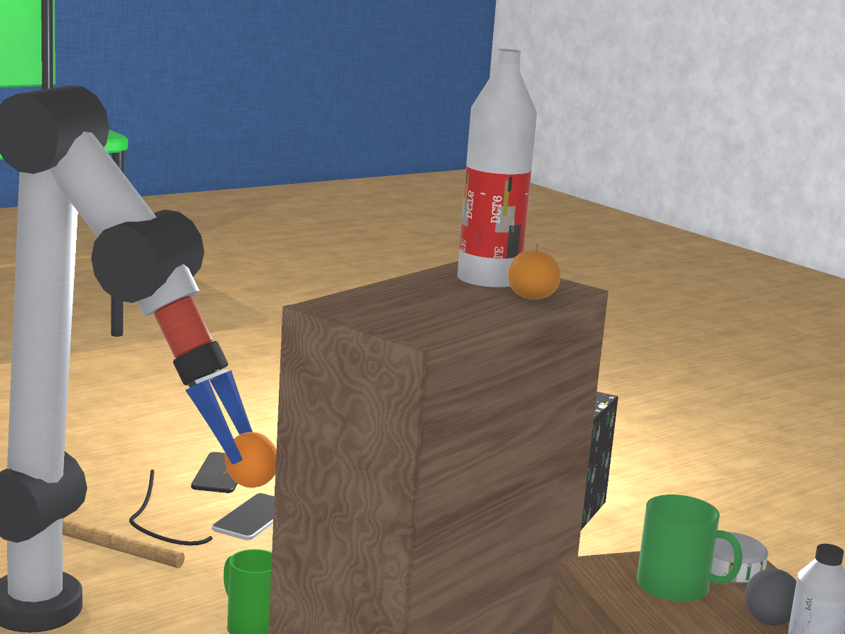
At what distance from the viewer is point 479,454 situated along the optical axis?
174.8 cm

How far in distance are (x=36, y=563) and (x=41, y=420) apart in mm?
218

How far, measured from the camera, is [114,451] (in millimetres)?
2602

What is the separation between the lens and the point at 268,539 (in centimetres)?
230.7

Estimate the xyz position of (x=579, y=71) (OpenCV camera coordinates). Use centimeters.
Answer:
(56.1, -87.4, 499.8)

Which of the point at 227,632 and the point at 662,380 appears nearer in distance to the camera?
the point at 227,632

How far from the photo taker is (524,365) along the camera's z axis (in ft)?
5.85

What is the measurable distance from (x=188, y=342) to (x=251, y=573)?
0.37 metres

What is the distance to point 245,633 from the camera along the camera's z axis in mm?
1995

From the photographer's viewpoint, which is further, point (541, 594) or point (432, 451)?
point (541, 594)

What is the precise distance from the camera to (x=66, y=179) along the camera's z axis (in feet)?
5.86

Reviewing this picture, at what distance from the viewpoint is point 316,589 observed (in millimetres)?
1797

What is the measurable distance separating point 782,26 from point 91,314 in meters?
2.28

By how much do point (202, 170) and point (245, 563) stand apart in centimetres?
285.8

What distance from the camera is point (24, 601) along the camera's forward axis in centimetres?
198.9

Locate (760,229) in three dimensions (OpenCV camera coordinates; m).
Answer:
(1.074, -0.278, 4.453)

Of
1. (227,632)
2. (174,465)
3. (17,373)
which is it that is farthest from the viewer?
(174,465)
